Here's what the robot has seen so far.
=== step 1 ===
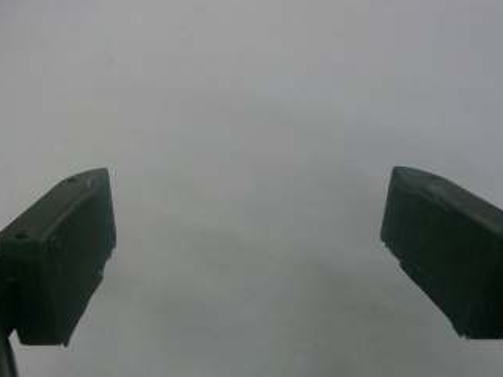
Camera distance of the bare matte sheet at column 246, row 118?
0.160 metres
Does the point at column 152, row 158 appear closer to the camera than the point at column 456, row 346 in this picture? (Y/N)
N
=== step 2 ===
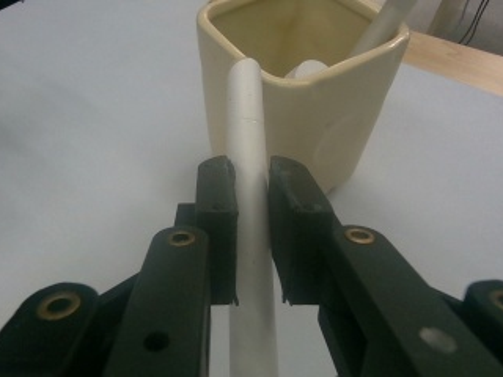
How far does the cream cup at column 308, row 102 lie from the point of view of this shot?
0.146 metres
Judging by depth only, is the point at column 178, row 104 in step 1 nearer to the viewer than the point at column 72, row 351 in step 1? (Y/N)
N
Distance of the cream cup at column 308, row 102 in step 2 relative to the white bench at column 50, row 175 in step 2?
0.201 metres
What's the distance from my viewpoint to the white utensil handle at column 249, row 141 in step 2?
0.099 metres
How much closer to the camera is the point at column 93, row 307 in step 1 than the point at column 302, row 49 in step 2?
0.100 metres
